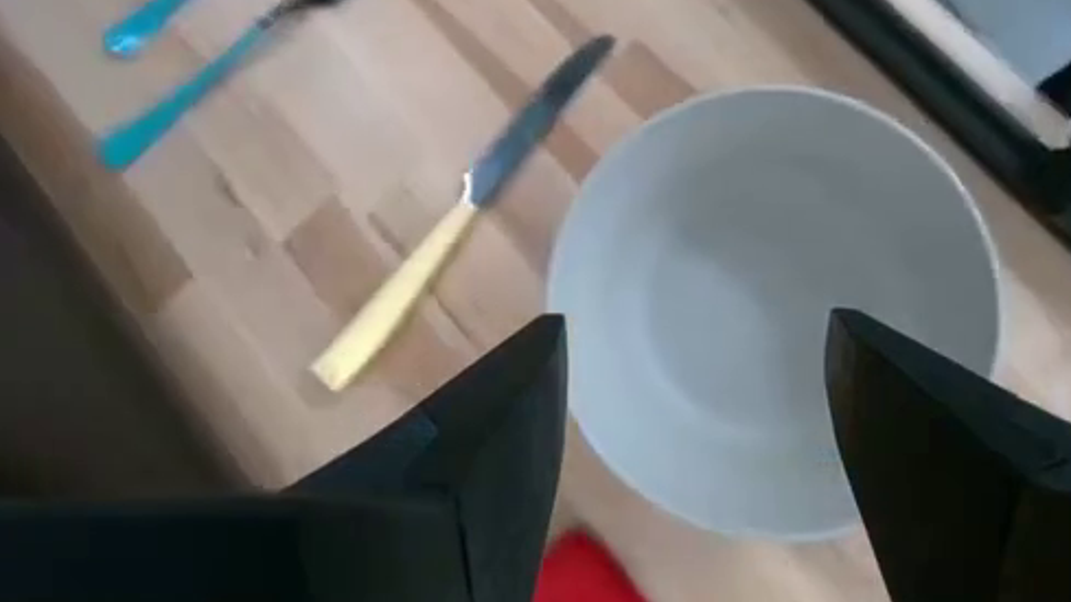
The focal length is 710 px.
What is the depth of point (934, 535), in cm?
7.3
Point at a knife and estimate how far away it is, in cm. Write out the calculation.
Position in the image: (382, 316)
Edge pixels: (326, 383), (604, 36)
Span in the image = sqrt((604 - 326)**2 + (383 - 36)**2) = 445 px
Physical span ~ 20.9 cm
Distance from the camera = focal length * physical span / span in the image = 710 * 20.9 / 445 = 33.3 cm
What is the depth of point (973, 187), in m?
0.31
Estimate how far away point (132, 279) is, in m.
0.36
